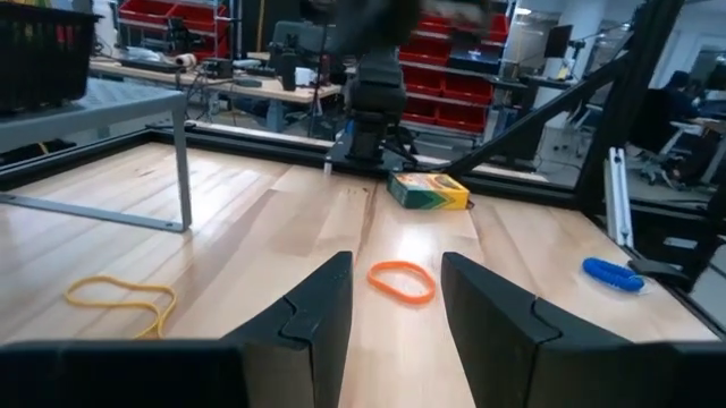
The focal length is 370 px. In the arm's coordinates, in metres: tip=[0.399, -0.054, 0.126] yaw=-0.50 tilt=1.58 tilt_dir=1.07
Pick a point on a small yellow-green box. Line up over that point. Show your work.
Small yellow-green box: at (424, 190)
Going straight down, the gripper lands: below the image
Error right in the image: about 0.080 m
Error up in the image: about 0.384 m
Image right, in the arm's axes = (cos(yaw), sin(yaw)) = (cos(-0.50), sin(-0.50)) = (0.878, -0.479)
Image up, in the arm's axes = (-sin(yaw), cos(yaw)) = (0.479, 0.878)
Move = error right * image right + error up * image up = 0.080 * (0.878, -0.479) + 0.384 * (0.479, 0.878) = (0.254, 0.299) m
Goal = tip + move = (0.399, -0.054) + (0.254, 0.299) = (0.653, 0.245) m
Length of the move = sqrt(0.254^2 + 0.299^2) = 0.392 m
Lined up already (within 0.02 m)? 0.392 >= 0.02, so no
